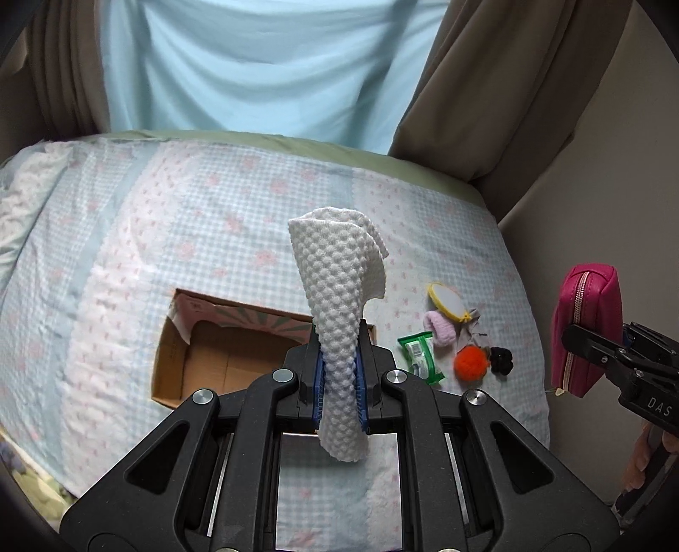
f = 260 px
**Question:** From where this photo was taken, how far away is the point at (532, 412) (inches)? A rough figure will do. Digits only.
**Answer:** 18

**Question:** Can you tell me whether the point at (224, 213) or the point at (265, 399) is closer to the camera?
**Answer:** point at (265, 399)

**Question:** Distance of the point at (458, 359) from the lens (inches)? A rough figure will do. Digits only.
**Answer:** 19

